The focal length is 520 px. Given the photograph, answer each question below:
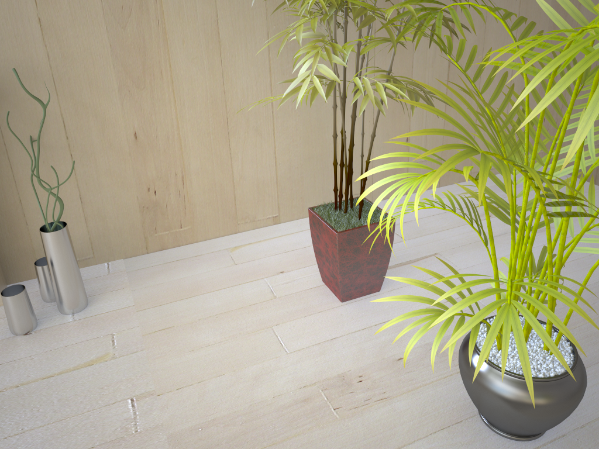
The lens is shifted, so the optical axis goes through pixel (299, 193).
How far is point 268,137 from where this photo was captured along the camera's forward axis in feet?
6.56

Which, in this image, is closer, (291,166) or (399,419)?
(399,419)

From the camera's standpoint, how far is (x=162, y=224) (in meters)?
1.95

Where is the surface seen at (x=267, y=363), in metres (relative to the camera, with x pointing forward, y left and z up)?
(1.39, 0.09, -0.46)

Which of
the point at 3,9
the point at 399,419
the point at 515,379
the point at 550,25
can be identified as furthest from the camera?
the point at 550,25

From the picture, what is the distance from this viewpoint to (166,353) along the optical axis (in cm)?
144

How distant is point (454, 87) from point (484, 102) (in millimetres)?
1542

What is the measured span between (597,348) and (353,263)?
69 centimetres

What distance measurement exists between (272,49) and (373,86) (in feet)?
1.53

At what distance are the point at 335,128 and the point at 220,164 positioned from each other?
1.99 feet

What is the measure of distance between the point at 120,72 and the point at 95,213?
0.50 metres

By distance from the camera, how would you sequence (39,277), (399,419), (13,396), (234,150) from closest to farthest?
(399,419), (13,396), (39,277), (234,150)

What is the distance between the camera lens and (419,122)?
2.27 metres

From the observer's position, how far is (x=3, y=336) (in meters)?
1.54

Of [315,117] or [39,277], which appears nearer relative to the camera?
[39,277]

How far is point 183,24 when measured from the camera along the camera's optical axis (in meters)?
1.73

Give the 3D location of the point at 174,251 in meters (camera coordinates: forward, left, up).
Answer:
(1.97, 0.48, -0.22)

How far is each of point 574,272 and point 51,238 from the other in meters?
1.67

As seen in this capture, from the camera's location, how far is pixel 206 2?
5.70ft

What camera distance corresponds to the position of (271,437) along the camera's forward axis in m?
1.17

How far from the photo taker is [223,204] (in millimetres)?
2025

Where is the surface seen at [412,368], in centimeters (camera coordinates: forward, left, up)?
(135, -29, -46)

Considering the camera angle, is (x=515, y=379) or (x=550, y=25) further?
(x=550, y=25)
